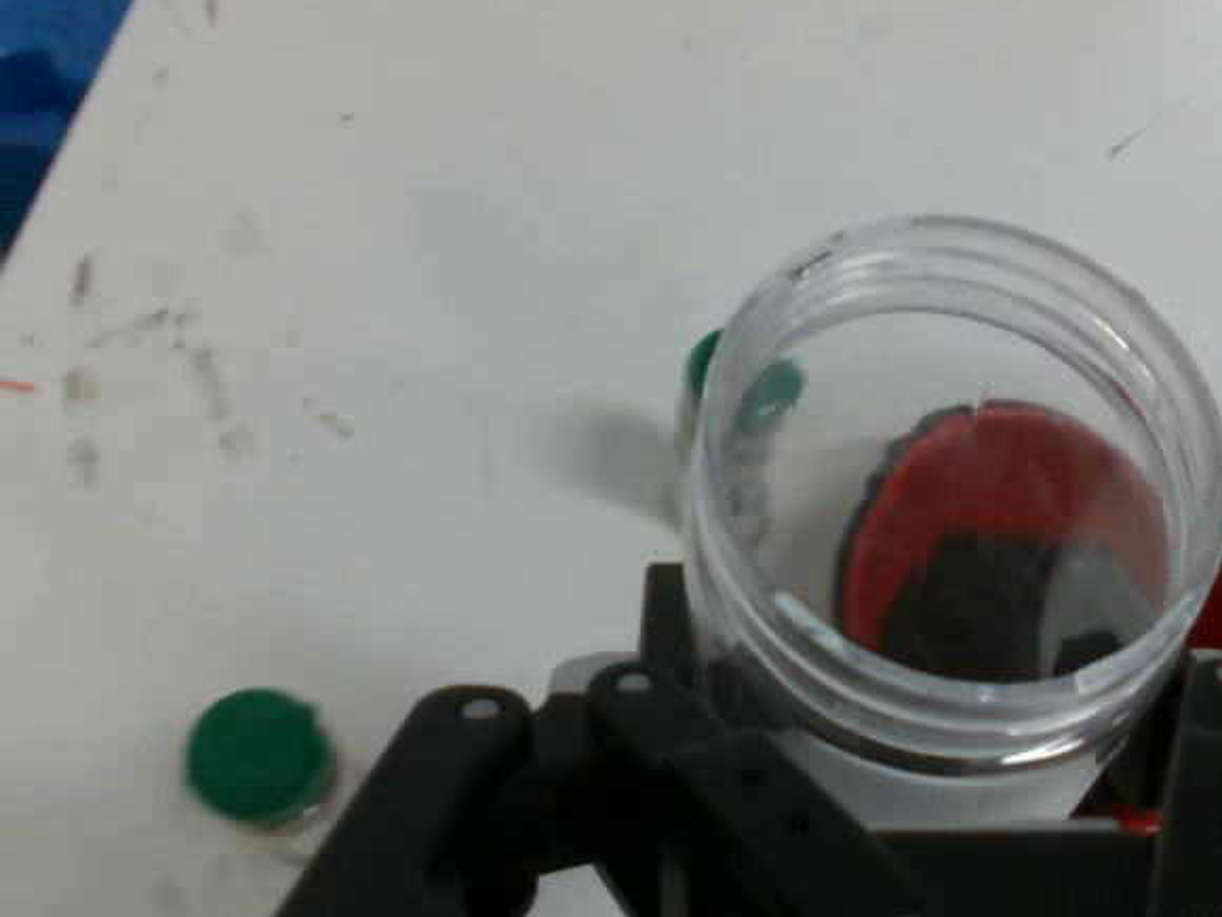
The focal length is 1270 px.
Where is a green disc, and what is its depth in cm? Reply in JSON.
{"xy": [255, 753], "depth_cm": 35.1}
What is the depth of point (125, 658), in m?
0.460
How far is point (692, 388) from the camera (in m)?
0.408
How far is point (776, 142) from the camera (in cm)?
57.1
